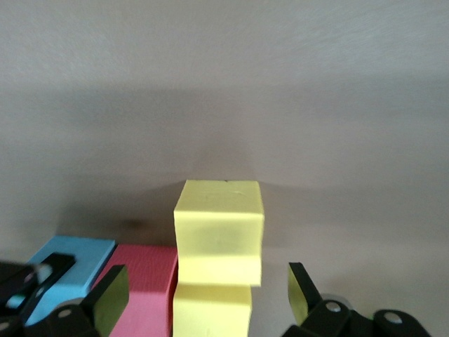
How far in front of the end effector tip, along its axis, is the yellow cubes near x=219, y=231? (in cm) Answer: 2.2
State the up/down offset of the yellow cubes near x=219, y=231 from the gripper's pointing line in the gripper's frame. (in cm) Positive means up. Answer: +1.6
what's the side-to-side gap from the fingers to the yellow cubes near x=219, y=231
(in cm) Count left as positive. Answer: -0.7
